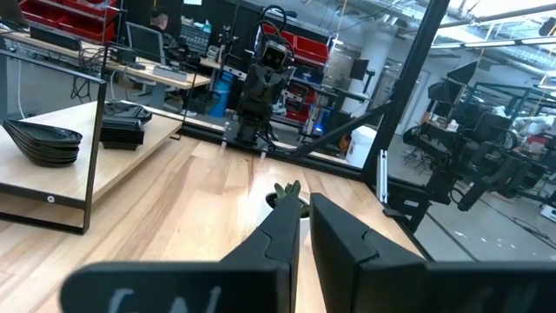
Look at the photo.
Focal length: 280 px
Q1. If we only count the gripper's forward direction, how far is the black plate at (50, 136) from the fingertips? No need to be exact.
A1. The black plate at (50, 136) lies ahead of the gripper tips, along the gripper axis, by 24 cm.

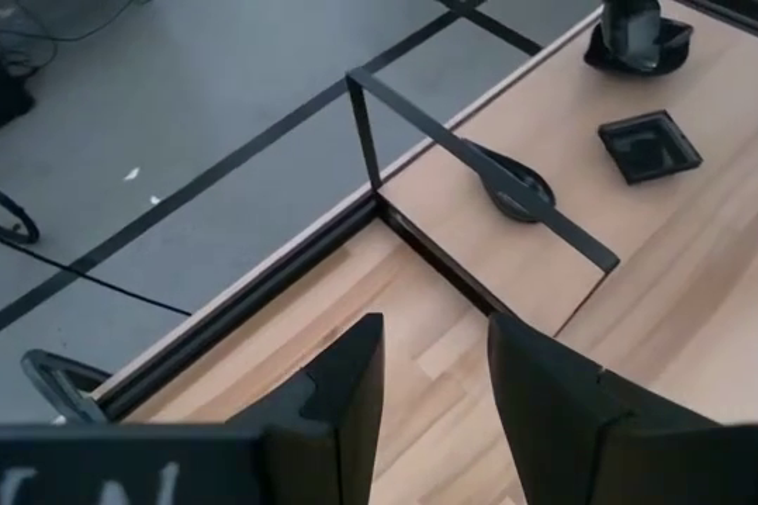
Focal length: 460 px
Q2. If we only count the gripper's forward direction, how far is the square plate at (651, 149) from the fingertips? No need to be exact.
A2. The square plate at (651, 149) lies ahead of the gripper tips, along the gripper axis, by 30 cm.

